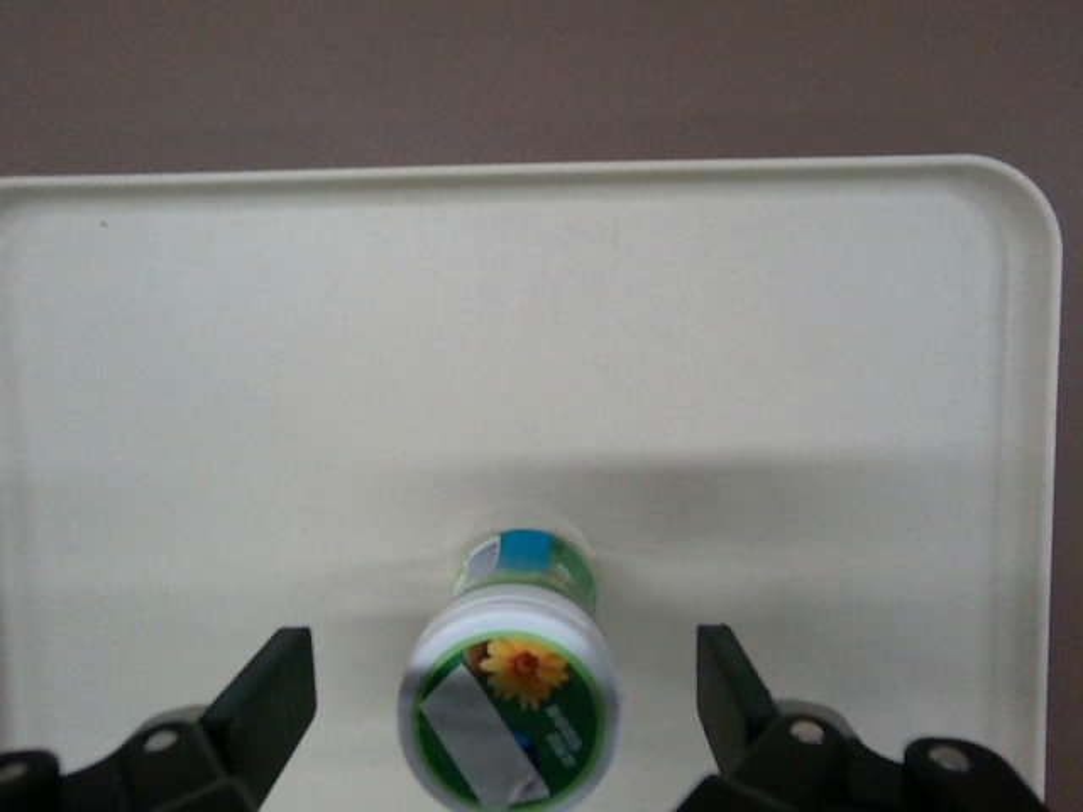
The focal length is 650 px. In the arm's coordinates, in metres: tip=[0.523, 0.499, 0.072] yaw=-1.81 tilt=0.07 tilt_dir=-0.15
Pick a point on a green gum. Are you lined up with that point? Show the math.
Green gum: pixel (511, 704)
Spot straight below the gripper: (508, 630)
Gap right in the picture ~ 0.000 m
Gap up in the picture ~ -0.016 m
Picture right, in the arm's axes = (cos(yaw), sin(yaw)) = (cos(-1.81), sin(-1.81)) = (-0.237, -0.972)
Picture up, in the arm's axes = (-sin(yaw), cos(yaw)) = (0.972, -0.237)
Move = gap right * picture right + gap up * picture up = 0.000 * (-0.237, -0.972) + (-0.016) * (0.972, -0.237) = (-0.016, 0.004) m
Target = tip + move = (0.523, 0.499) + (-0.016, 0.004) = (0.507, 0.503) m
Length of the move = sqrt((-0.016)**2 + 0.004**2) = 0.016 m
Lined up (within 0.02 m)? 0.016 < 0.02, so yes
